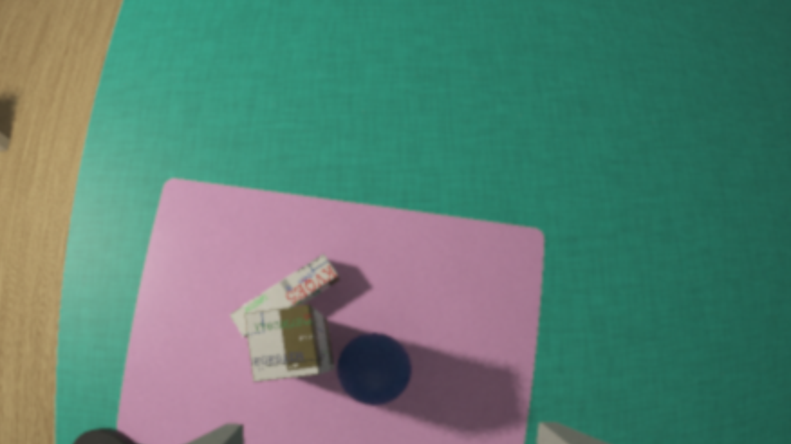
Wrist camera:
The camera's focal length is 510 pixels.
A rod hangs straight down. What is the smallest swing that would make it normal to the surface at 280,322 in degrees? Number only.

0

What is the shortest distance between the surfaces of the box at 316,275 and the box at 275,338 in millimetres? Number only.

6

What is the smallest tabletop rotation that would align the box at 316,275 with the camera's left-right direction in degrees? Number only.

35

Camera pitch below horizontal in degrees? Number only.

75

